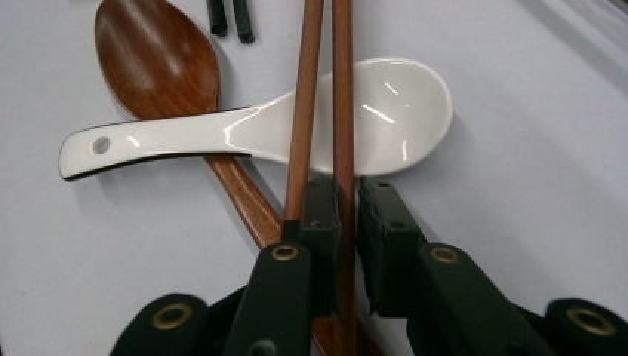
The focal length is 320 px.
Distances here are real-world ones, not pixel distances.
As the crow flies, point (605, 300) to point (459, 123) is 69 mm.
From where the picture was taken, point (378, 196) is about 81 mm away.
From the camera, point (464, 226) is more distant than point (502, 316) by 57 mm.
Point (538, 187) appears at a camera distance of 108 mm.
The distance separating point (464, 226) and point (191, 101) is roughly 105 mm.
